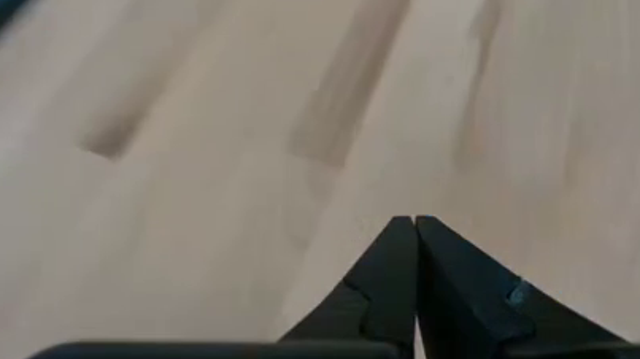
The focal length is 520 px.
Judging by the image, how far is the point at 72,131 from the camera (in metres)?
0.235

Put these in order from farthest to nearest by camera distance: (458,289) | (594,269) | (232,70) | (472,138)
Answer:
(232,70), (472,138), (594,269), (458,289)

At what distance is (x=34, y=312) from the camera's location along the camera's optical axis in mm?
202

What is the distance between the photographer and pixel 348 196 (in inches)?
8.55

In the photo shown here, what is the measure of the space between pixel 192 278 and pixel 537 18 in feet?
0.689

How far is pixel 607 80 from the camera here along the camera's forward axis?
0.238 m

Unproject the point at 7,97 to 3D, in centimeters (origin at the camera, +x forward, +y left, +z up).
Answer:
(24.4, 14.3, 3.8)

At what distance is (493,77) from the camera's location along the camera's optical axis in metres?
0.241

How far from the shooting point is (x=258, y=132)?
0.232m

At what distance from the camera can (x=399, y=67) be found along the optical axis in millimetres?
245

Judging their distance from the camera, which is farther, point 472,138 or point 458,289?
point 472,138

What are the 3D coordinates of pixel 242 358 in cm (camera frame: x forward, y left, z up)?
(3.6, 0.5, -1.2)

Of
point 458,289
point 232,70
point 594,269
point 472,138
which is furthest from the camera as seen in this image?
point 232,70

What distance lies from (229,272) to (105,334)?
0.048m

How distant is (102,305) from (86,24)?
0.468ft

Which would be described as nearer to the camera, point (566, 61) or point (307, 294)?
point (307, 294)

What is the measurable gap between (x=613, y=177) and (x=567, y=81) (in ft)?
0.172

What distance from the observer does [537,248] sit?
204 mm

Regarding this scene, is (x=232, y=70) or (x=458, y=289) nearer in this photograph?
(x=458, y=289)

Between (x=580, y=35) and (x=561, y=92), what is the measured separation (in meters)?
0.040

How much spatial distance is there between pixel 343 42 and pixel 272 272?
11.9 centimetres

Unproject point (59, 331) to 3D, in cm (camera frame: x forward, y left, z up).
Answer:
(19.9, 9.5, -5.5)

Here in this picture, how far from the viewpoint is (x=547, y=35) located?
0.250 metres
